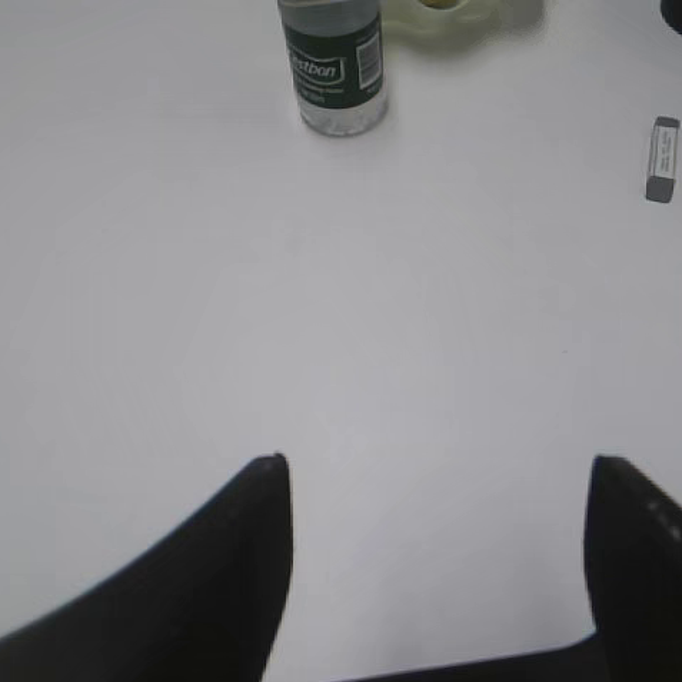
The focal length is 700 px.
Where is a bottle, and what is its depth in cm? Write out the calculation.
Position in the image: (330, 35)
Edge pixels: (291, 69), (381, 63)
Size in the image = √((381 − 291)² + (69 − 63)²) = 90 px
Physical size ≈ 5.4 cm
Distance = focal length × physical size ÷ size in the image = 700 × 5.4 ÷ 90 = 42.0 cm
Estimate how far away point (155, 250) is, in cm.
41.2
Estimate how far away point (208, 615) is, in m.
0.081
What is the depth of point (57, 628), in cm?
7.0
